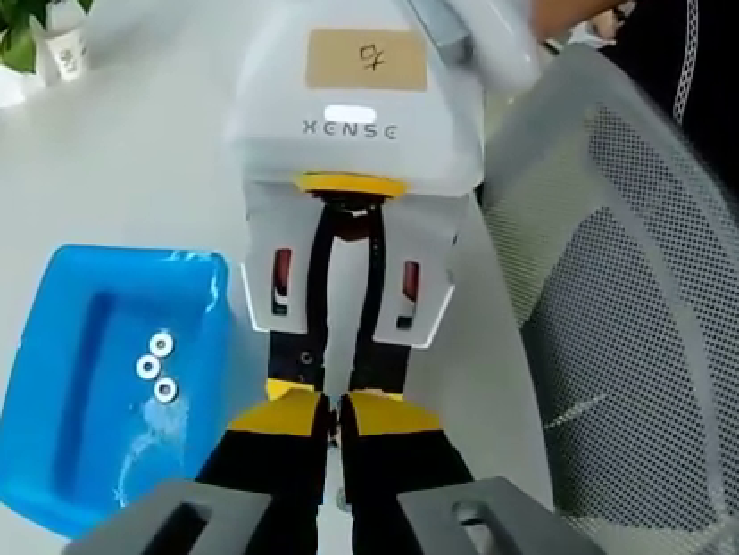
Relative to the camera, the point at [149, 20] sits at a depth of 19.7 inches.
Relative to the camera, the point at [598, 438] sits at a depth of 8.2 inches.
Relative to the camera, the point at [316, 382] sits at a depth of 6.0 inches.
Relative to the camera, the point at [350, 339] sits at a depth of 9.3 inches.
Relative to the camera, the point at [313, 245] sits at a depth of 5.6 inches.
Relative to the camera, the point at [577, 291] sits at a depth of 10.2 inches.
